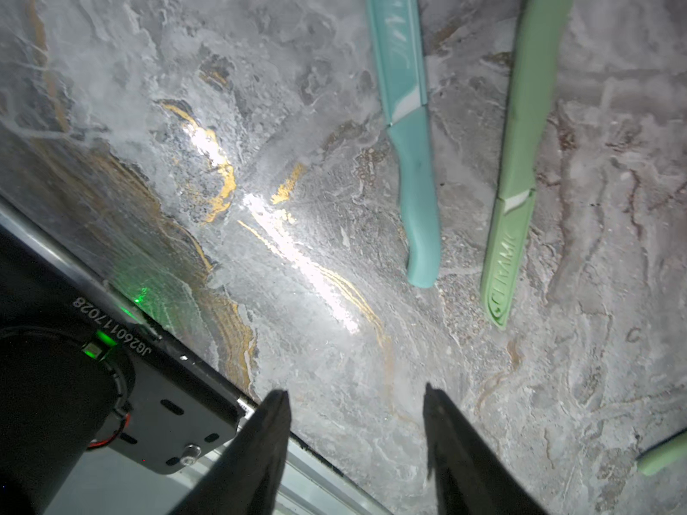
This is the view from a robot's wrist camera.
the green knife @ (516, 179) z distance from camera: 14 centimetres
direct distance the teal knife @ (414, 179)–point (398, 357): 12 centimetres
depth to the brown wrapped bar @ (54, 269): brown wrapped bar not found
